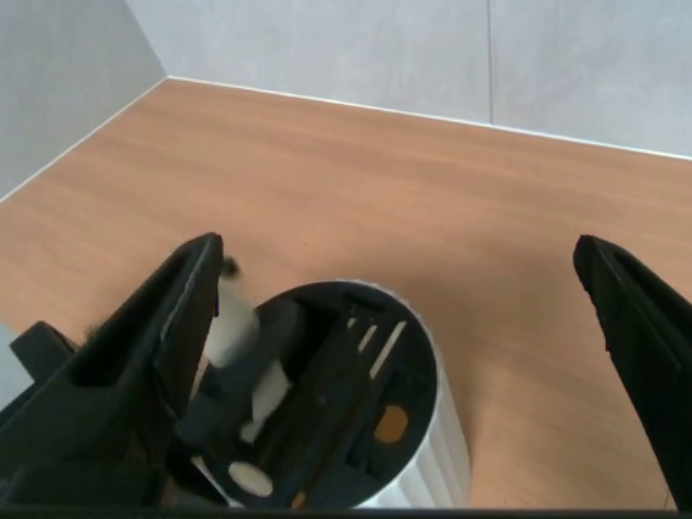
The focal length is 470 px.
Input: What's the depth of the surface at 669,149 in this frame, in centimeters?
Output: 58.9 centimeters
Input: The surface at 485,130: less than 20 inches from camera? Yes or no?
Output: no
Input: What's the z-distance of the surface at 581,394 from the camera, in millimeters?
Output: 434 millimeters
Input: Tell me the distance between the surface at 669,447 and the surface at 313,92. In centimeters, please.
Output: 90.2 centimeters
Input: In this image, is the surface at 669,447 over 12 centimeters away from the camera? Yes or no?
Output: no
